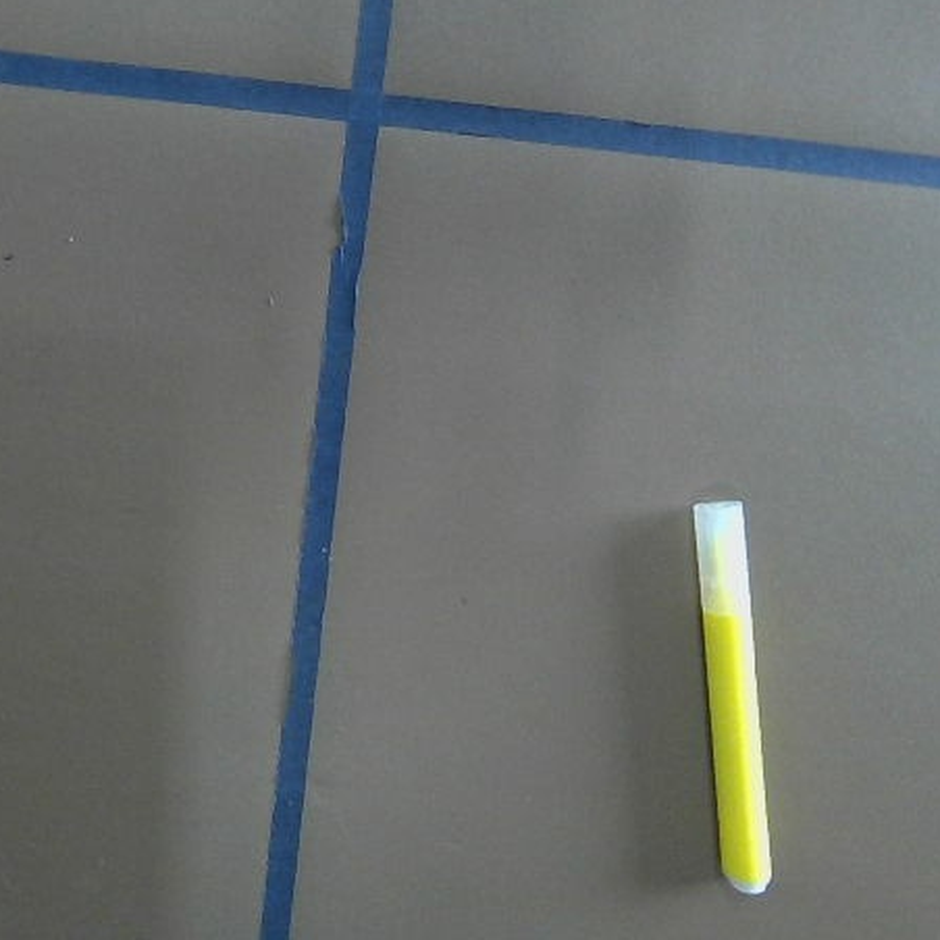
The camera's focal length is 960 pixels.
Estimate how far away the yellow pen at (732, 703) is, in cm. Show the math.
Real size ≈ 13.7 cm
Opposite edges: (717, 501), (747, 893)
Size in the image = √((747 - 717)² + (893 - 501)²) = 393 px
Depth = focal length × real size / size in the image = 960 × 13.7 / 393 = 33.5 cm
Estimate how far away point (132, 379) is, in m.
0.32
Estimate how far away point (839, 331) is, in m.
0.32
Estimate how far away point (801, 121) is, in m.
0.32
